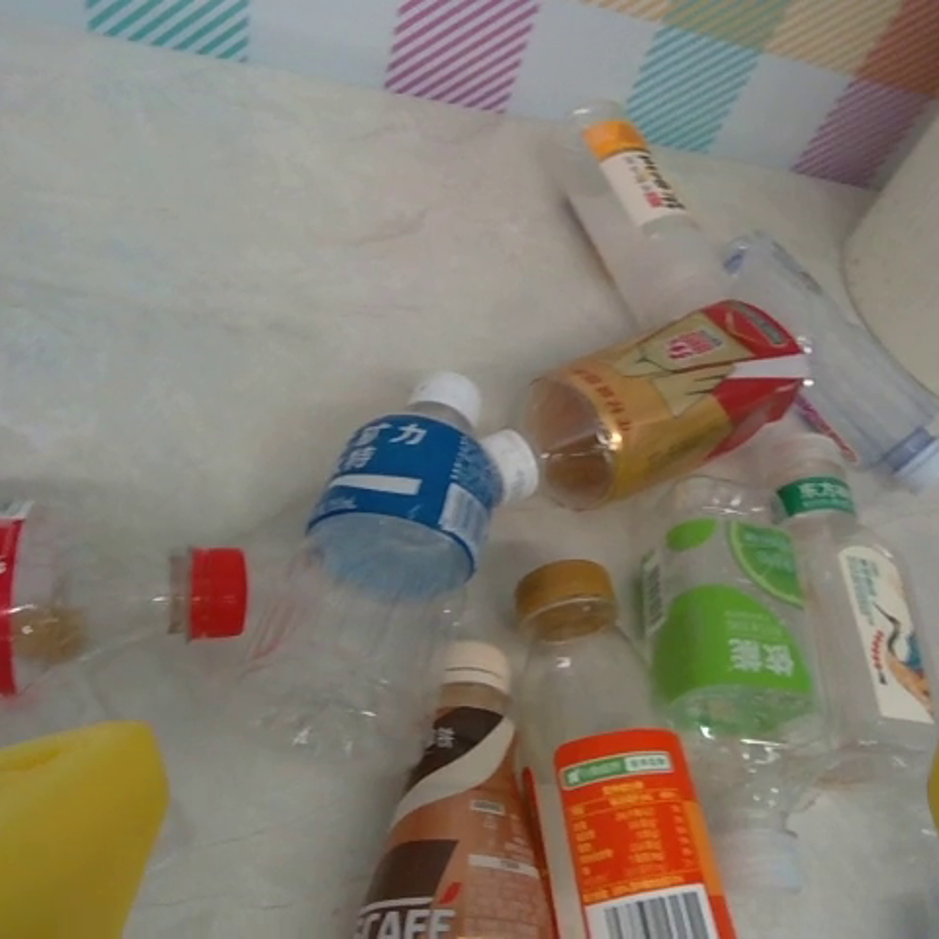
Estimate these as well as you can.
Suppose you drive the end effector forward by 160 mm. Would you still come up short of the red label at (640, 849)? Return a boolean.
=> false
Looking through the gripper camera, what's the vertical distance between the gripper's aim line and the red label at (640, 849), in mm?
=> Target offset 130 mm down.
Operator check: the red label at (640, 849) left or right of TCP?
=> That's right.
